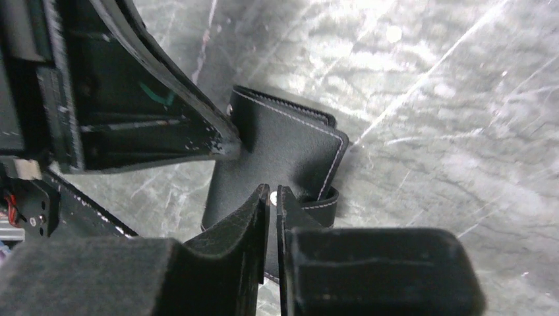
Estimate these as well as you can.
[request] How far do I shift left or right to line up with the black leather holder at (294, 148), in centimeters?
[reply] 1.1 centimeters to the right.
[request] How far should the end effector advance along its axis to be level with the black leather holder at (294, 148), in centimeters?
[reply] Approximately 2.8 centimeters.
